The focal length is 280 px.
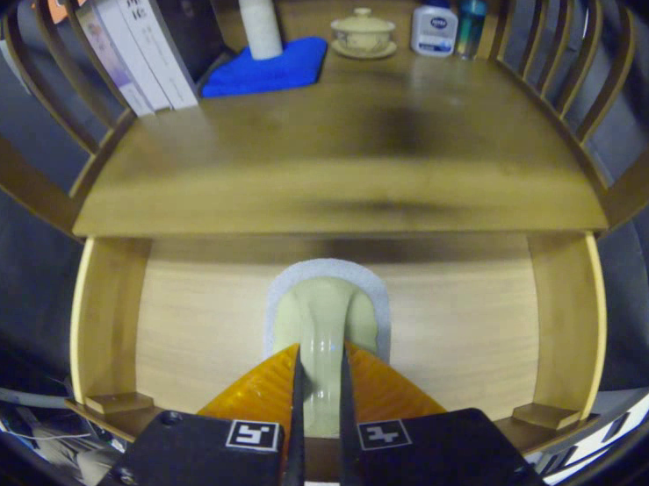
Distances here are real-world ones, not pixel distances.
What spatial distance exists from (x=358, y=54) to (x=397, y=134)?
17.2 cm

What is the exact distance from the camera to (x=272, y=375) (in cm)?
10.3

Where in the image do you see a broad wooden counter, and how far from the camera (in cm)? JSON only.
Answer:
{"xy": [335, 169], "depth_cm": 21.1}

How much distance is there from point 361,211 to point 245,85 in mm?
224

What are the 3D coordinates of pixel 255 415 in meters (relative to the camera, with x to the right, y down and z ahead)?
(-0.022, 0.064, 0.072)

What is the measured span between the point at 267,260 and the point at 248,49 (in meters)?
0.355

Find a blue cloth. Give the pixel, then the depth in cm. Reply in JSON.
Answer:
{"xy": [269, 67], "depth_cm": 26.9}

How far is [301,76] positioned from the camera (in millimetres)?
259

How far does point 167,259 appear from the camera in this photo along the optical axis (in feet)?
1.070

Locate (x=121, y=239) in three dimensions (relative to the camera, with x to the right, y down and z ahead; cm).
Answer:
(-23.9, -0.3, 27.0)

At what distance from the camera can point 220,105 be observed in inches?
10.58

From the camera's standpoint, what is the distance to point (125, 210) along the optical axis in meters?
0.215

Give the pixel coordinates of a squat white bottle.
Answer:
(434,28)

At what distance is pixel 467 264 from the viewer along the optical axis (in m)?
0.285

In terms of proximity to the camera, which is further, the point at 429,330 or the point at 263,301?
the point at 263,301

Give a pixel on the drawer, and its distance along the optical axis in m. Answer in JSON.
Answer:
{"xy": [458, 326], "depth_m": 0.256}

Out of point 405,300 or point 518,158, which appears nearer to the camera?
point 518,158

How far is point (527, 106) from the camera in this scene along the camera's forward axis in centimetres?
23.9

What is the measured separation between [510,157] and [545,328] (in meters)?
0.214

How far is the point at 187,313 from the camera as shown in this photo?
0.292 m

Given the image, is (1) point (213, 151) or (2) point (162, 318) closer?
(1) point (213, 151)

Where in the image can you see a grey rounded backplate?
(281, 288)

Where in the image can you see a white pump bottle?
(260, 17)
